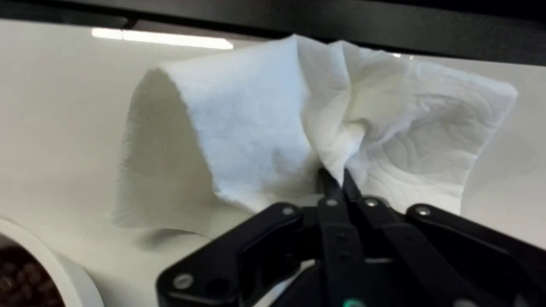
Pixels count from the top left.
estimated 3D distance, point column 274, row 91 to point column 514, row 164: 5.7 in
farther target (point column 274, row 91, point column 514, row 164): point column 514, row 164
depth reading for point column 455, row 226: 4.4 in
